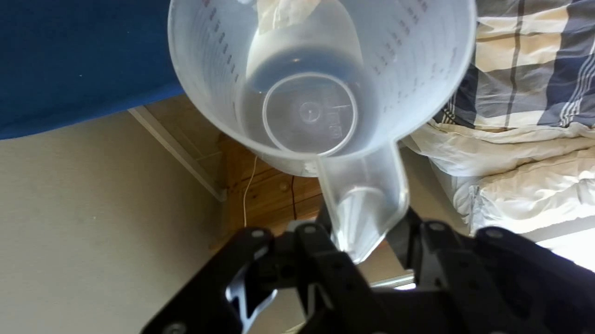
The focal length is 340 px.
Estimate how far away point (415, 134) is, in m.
1.18
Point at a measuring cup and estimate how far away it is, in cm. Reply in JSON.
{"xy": [317, 77], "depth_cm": 23.9}
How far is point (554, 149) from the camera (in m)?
1.06
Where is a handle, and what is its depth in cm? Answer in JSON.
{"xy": [364, 187], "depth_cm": 14.8}
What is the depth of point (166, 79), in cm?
40.3
